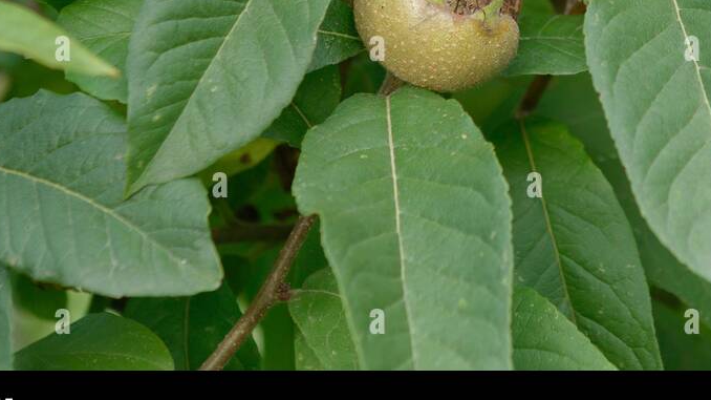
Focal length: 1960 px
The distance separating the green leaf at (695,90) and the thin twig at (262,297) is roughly 4.6 inches.
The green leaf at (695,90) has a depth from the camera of 16.4 inches.
